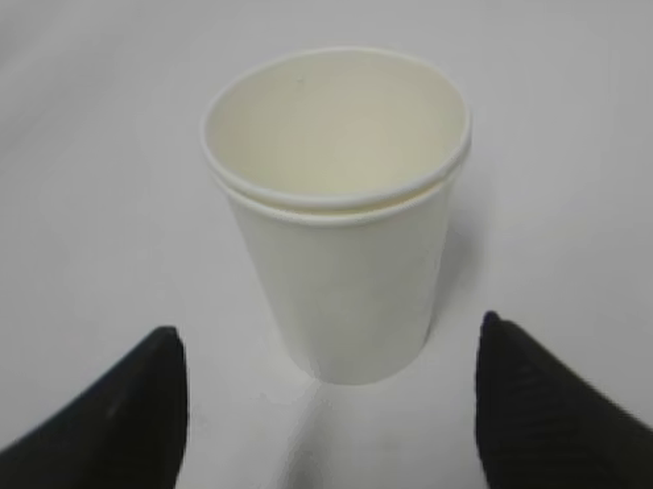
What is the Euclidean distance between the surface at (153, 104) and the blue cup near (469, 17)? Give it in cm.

I can't answer that: there isn't a blue cup in the photo.

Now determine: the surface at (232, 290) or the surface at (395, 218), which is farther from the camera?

the surface at (232, 290)

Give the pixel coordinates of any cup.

(341, 227)

